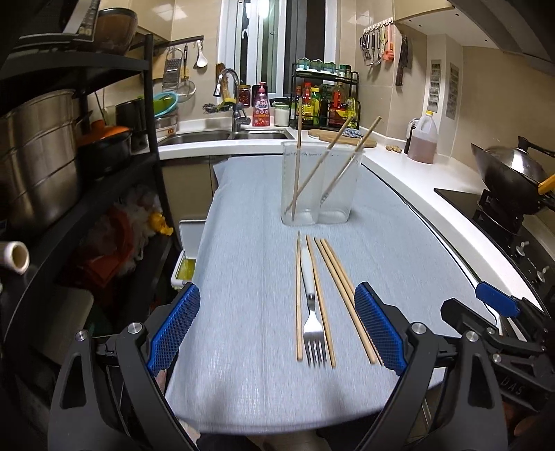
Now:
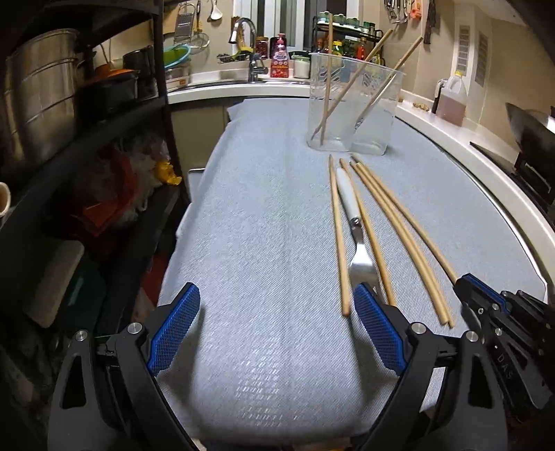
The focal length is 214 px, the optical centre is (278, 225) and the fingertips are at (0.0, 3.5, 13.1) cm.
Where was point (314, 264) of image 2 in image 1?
[280, 328]
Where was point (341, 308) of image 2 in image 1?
[296, 356]
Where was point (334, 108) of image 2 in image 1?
[303, 189]
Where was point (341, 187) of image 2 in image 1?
[303, 268]
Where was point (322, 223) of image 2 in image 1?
[287, 298]
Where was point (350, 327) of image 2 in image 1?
[303, 367]
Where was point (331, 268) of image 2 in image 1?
[291, 330]
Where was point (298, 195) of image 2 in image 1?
[271, 275]
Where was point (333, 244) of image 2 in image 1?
[294, 313]
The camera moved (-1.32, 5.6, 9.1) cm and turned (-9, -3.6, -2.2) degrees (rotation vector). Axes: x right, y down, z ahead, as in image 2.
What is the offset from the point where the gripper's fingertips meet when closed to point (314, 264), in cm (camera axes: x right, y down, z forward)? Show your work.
Match in image 1: (280, 328)
Lens distortion: too large to triangulate
Depth by eye ≈ 15.8 cm
Right of the camera = (x - centre x) · depth / focal length = (314 - 278) · 15.8 / 214 = 2.7 cm
Down from the camera = (y - centre y) · depth / focal length = (264 - 225) · 15.8 / 214 = 2.9 cm
From the fingertips = (right, down, depth) - fingertips = (2.7, 2.9, 15.8) - (0.0, 3.5, 13.1) = (2.7, -0.6, 2.7) cm
Would closing now pinch that exact spot? no
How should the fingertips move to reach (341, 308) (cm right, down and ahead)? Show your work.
Match in image 1: (296, 356)
Lens distortion: significant, but it mostly cancels in the depth
With the camera's turn undone = (296, 356) rotated by (9, 3.6, 2.2) degrees = (304, 315)
Disparity in x = 304 - 341 = -37 px
Pixels from centre = 304 - 278 = 26 px
Depth = (focal length · move right - pixels from centre · move ahead) / disparity = (214 · (-1.32) - 26 · 9.1) / (-37) = (-282.48 - 236.6) / (-37) = -519.08 / (-37) = 14.0 cm
Right of the camera ≈ 4.5 cm
Down from the camera ≈ 5.9 cm
From the fingertips = (right, down, depth) - fingertips = (4.5, 5.9, 14.0) - (0.0, 3.5, 13.1) = (4.5, 2.4, 0.9) cm
Would closing now pinch that exact spot? no
